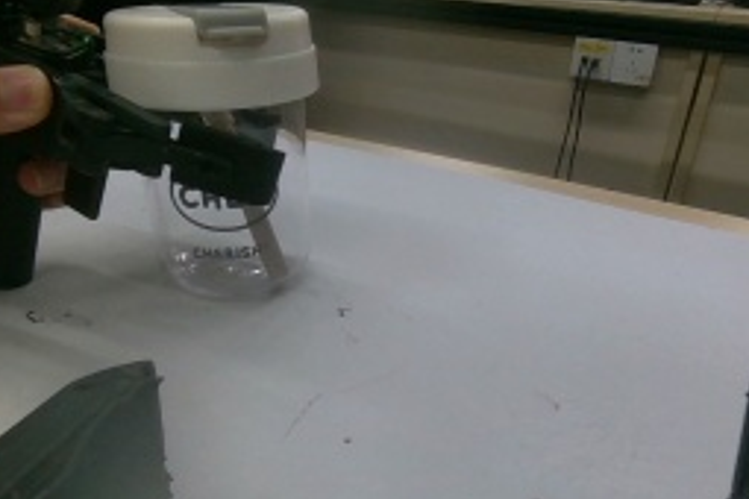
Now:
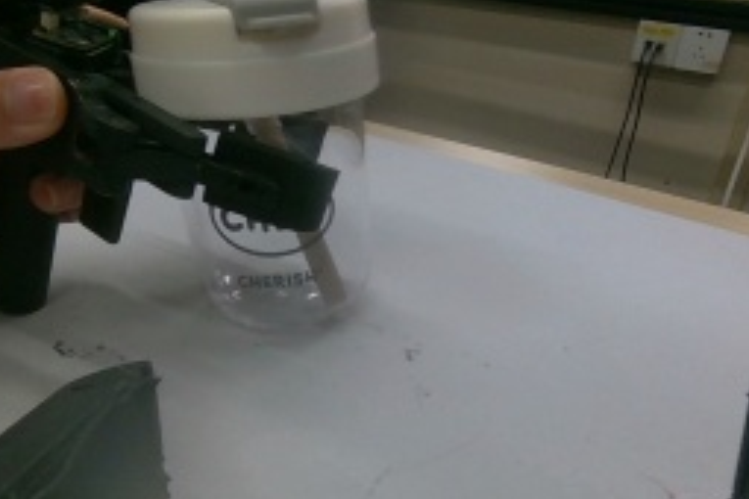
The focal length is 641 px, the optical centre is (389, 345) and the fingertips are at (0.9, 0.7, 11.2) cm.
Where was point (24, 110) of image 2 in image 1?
[16, 99]
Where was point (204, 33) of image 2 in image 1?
[169, 38]
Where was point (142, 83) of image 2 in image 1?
[114, 80]
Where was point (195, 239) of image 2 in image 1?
[155, 225]
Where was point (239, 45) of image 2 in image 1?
[200, 49]
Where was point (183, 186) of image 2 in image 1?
[153, 166]
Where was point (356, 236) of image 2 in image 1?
[298, 220]
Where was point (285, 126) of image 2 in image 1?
[237, 121]
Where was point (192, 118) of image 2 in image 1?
[158, 110]
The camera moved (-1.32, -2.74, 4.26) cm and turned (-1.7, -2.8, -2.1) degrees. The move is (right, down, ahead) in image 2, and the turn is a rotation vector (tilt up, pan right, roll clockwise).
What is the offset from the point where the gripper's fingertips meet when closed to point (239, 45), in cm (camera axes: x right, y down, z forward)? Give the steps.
In image 1: (200, 49)
Lens distortion: small
With the camera's turn undone = (200, 49) rotated by (1.7, 2.8, 2.1) degrees = (242, 23)
Parallax in y = 23 - 45 = -22 px
Pixels from centre = 23 - 345 = -322 px
Depth = (focal length · move down - pixels from centre · move ahead) / parallax = (641 · (-2.74) - (-322) · 4.26) / (-22) = (-1756.34 - (-1371.72)) / (-22) = -384.62 / (-22) = 17.5 cm
Right of the camera = (x - centre x) · depth / focal length = (239 - 389) · 17.5 / 641 = -4.1 cm
Down from the camera = (y - centre y) · depth / focal length = (45 - 345) · 17.5 / 641 = -8.2 cm
Offset = (right, down, depth) - fingertips = (-4.1, -8.2, 17.5) - (0.9, 0.7, 11.2) = (-5.0, -8.9, 6.3) cm
Between the fingers? no
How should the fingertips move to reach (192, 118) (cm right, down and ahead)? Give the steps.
In image 1: (158, 110)
Lens distortion: small
With the camera's turn undone = (158, 110) rotated by (1.7, 2.8, 2.1) degrees = (199, 84)
Parallax in y = 84 - 118 = -34 px
Pixels from centre = 84 - 345 = -261 px
Depth = (focal length · move down - pixels from centre · move ahead) / parallax = (641 · (-2.74) - (-261) · 4.26) / (-34) = (-1756.34 - (-1111.86)) / (-34) = -644.48 / (-34) = 19.0 cm
Right of the camera = (x - centre x) · depth / focal length = (192 - 389) · 19.0 / 641 = -5.8 cm
Down from the camera = (y - centre y) · depth / focal length = (118 - 345) · 19.0 / 641 = -6.7 cm
Offset = (right, down, depth) - fingertips = (-5.8, -6.7, 19.0) - (0.9, 0.7, 11.2) = (-6.7, -7.4, 7.8) cm
Between the fingers? no
